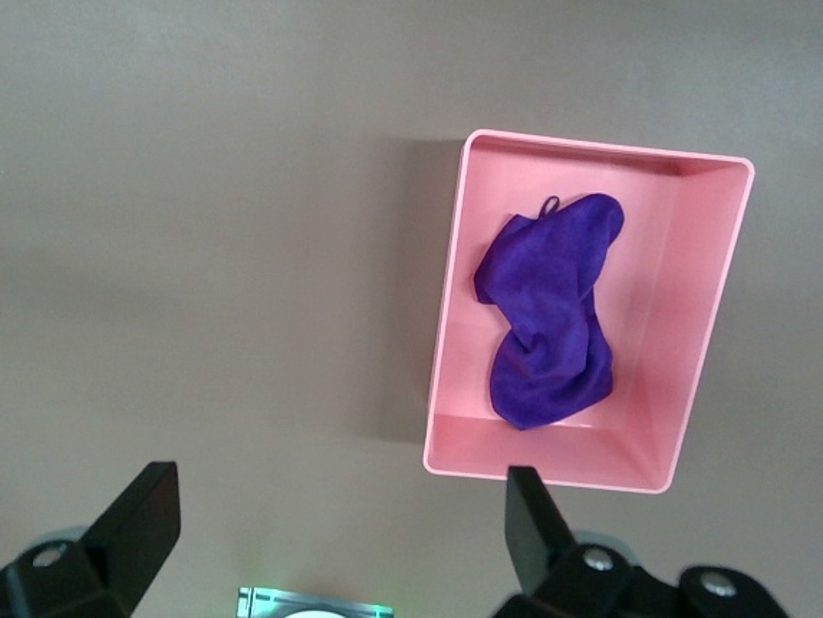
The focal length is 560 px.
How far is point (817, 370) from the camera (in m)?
0.61
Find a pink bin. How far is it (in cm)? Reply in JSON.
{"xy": [684, 200], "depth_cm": 55.1}
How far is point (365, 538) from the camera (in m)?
0.67
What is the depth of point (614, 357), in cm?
61.0
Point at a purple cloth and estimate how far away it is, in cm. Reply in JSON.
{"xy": [540, 269], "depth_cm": 55.2}
